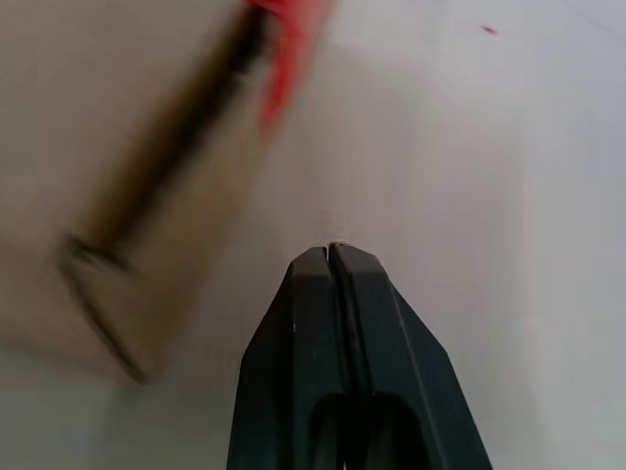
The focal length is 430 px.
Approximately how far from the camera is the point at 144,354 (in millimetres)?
82

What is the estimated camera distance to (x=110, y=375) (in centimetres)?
8.6

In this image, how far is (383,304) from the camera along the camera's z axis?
0.219 feet

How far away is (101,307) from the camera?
0.066 meters

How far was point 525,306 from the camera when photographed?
0.427 ft

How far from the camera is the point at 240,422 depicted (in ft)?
0.184

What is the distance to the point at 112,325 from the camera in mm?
71

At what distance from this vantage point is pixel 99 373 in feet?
0.283
